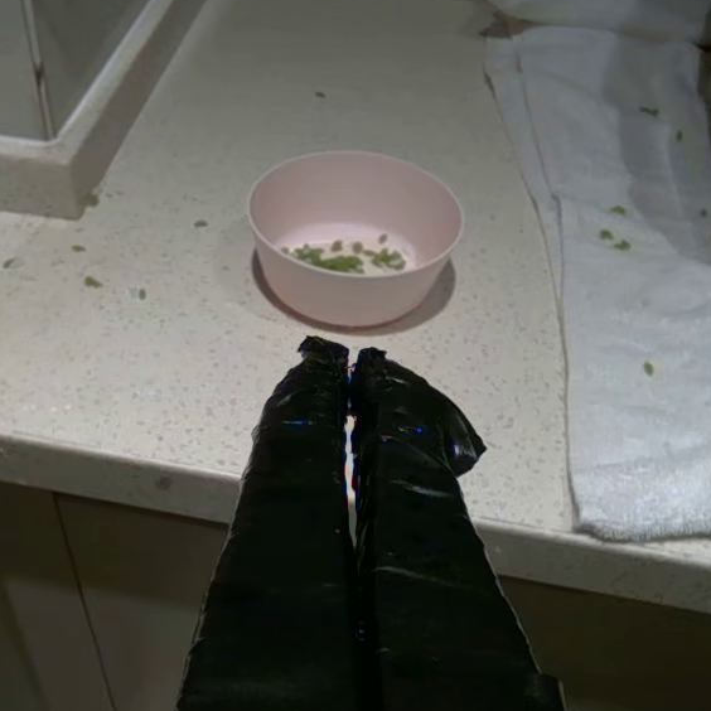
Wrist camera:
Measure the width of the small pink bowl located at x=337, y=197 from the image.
11.5 centimetres
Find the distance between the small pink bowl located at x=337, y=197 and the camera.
50.1 centimetres
